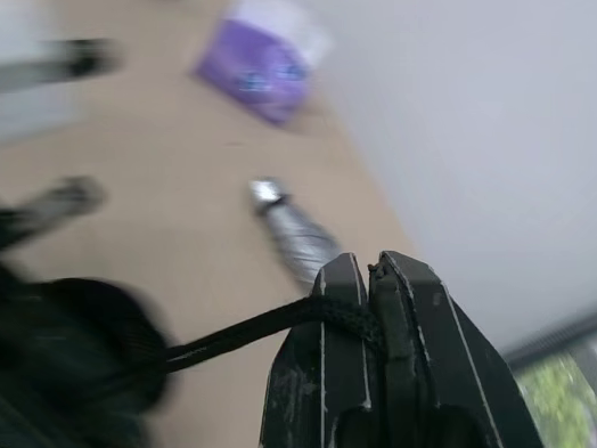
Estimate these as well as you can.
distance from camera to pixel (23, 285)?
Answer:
About 4.7 inches.
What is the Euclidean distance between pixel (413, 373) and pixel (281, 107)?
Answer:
About 18.8 inches.
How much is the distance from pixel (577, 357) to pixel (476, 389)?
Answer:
About 27.7 inches.
